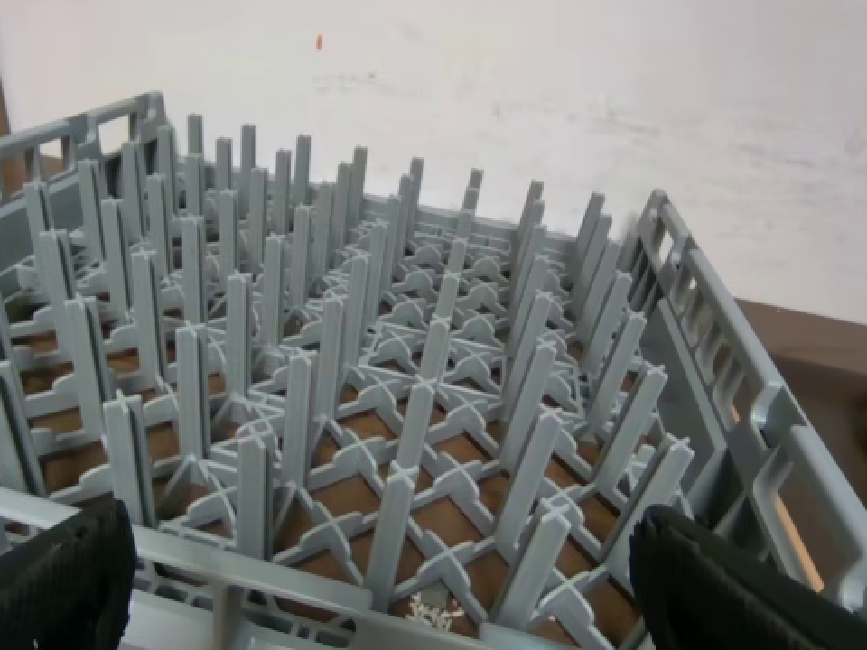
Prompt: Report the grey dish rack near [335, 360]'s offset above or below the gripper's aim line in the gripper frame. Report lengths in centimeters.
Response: down 8.7 centimeters

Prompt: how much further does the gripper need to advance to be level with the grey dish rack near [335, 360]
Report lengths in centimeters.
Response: about 21.1 centimeters

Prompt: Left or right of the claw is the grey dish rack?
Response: left

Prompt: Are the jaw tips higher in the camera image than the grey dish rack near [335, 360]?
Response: no

